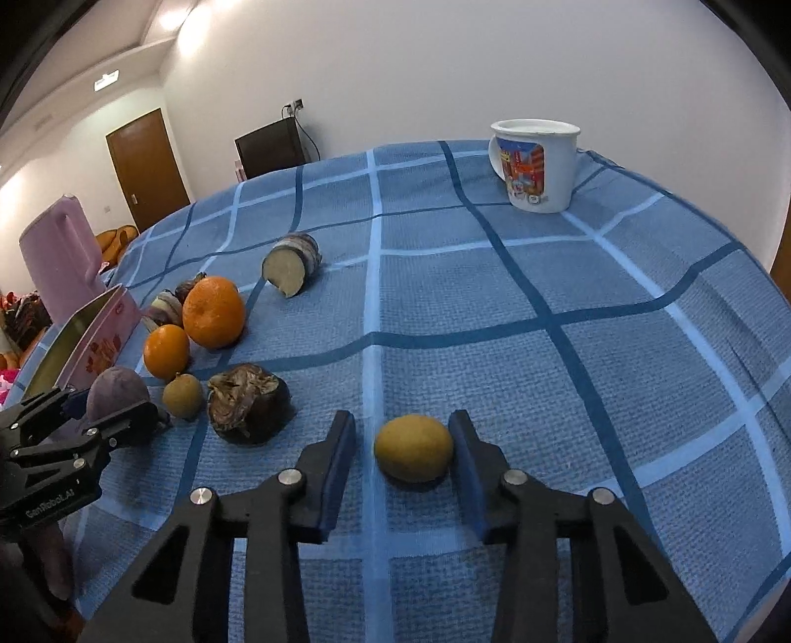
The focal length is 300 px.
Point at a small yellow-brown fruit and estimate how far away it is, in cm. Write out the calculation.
Pixel: (413, 447)
Opposite edges: (374, 448), (453, 448)
Span in pixels = 453 - 374 = 79 px
True span: about 2.8 cm
Distance = focal length * true span / span in pixels = 300 * 2.8 / 79 = 10.6 cm
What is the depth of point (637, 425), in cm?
10.8
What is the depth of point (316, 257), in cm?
23.6
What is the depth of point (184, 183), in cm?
309.8
